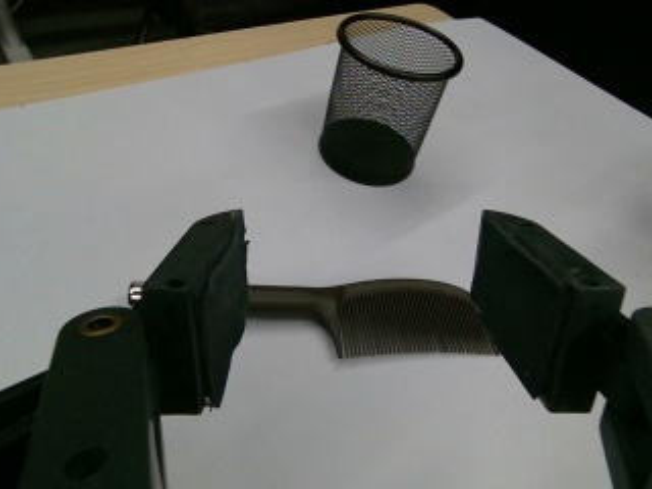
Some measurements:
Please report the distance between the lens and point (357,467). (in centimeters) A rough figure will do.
22 cm
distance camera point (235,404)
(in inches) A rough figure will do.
9 in
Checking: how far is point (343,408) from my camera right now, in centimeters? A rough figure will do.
23 cm
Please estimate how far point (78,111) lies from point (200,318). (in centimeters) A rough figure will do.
35 cm
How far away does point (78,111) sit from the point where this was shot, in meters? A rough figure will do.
0.35 m
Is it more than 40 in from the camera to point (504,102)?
no
